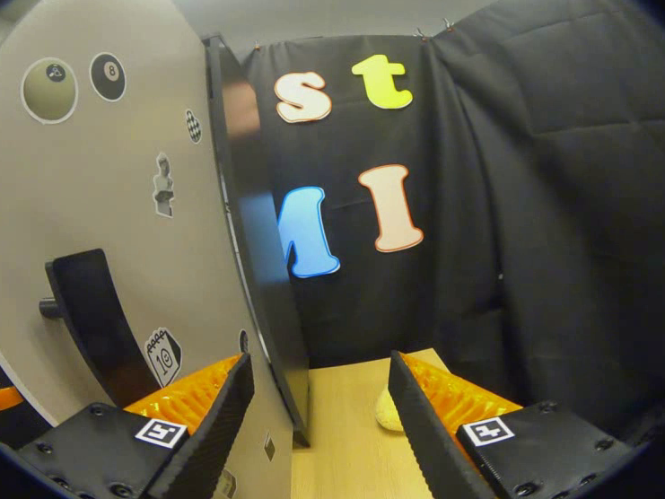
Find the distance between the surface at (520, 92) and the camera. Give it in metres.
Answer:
0.606 metres.
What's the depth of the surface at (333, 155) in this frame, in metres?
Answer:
0.892 metres.
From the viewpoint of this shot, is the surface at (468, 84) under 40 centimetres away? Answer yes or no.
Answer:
No.
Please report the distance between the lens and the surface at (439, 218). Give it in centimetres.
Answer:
93.3 centimetres.
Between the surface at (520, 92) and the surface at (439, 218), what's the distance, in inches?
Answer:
22.3 inches.
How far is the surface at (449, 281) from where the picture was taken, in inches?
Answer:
37.0 inches.
